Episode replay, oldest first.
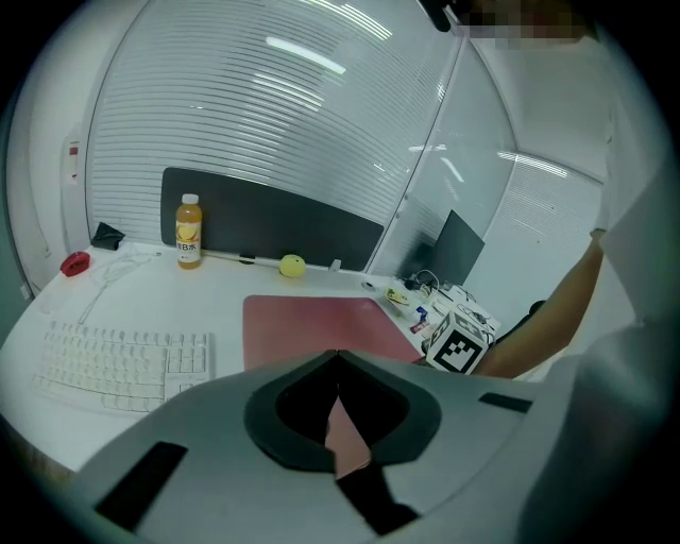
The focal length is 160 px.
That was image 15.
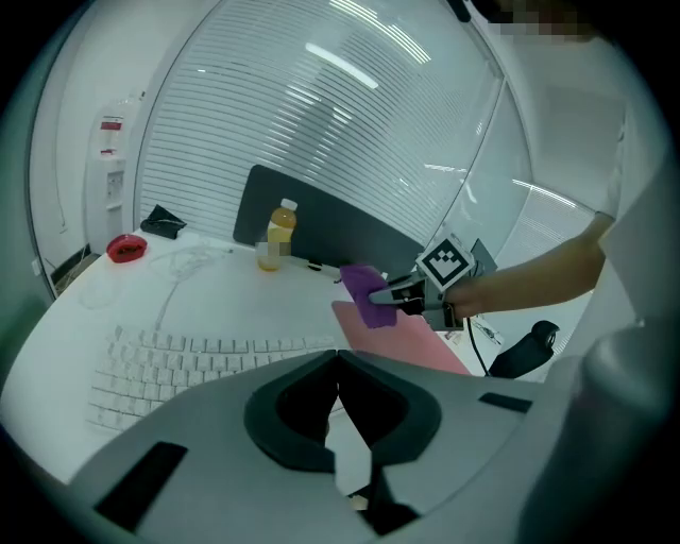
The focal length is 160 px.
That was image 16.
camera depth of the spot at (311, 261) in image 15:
0.622 metres
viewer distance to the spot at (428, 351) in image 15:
0.203 metres
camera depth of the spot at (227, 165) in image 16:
0.346 metres
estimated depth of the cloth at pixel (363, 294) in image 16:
0.328 metres
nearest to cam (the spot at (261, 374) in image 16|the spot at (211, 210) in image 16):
the spot at (261, 374) in image 16
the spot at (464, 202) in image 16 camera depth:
0.722 metres
